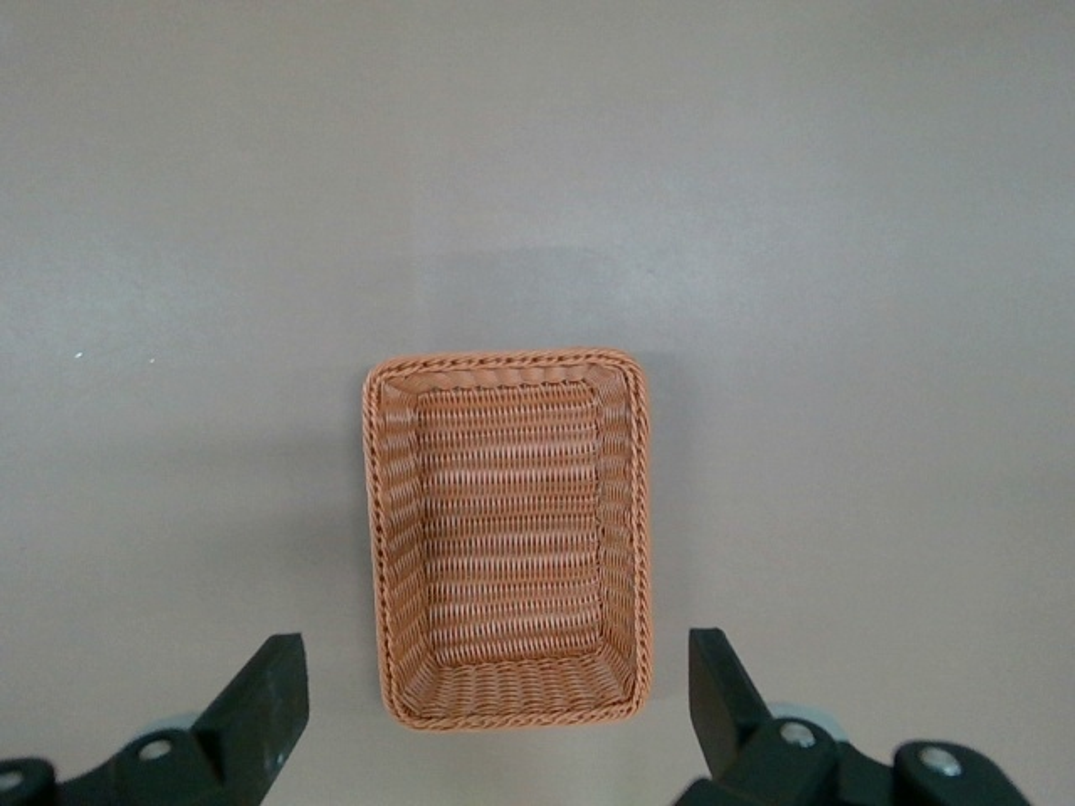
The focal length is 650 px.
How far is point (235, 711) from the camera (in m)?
0.115
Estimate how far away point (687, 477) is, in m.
0.627
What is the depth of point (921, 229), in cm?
60.5
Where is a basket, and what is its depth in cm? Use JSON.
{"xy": [506, 457], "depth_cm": 61.7}
